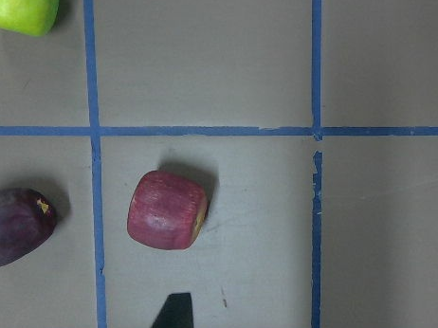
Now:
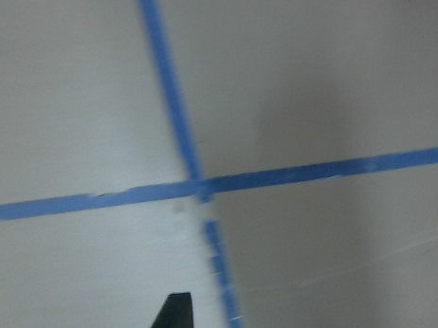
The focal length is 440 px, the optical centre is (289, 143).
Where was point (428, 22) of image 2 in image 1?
out of view
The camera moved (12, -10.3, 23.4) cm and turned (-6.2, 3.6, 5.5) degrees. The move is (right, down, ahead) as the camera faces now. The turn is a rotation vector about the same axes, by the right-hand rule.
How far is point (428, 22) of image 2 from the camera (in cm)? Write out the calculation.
Match in image 1: out of view, so can't triangulate
Estimated depth ≈ 23.9 cm
